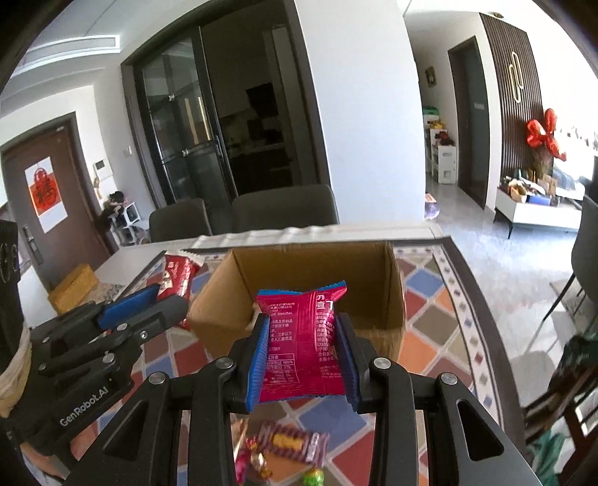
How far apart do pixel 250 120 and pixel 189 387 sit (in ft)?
12.374

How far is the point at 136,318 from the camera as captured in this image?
0.319ft

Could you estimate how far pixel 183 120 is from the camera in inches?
54.61

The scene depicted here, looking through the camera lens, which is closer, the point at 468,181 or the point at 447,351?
the point at 447,351

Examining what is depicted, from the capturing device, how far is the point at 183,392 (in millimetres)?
60

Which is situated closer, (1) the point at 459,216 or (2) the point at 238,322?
(2) the point at 238,322

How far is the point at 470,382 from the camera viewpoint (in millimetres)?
222

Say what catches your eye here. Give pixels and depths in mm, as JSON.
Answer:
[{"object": "magenta snack packet", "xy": [301, 344], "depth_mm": 100}]

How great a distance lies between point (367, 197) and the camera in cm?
135.9

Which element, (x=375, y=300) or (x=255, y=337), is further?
(x=375, y=300)

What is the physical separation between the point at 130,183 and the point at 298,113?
1657mm

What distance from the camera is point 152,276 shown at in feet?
2.099

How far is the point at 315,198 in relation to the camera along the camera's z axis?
709 millimetres

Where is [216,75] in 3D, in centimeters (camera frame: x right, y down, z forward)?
(-71.7, -152.2, 138.4)

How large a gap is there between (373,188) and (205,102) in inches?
51.71

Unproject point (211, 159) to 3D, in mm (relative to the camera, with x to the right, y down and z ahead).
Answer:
(-693, -741, 1545)

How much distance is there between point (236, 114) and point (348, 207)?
9.164ft

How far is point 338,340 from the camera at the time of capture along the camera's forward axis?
0.094 meters
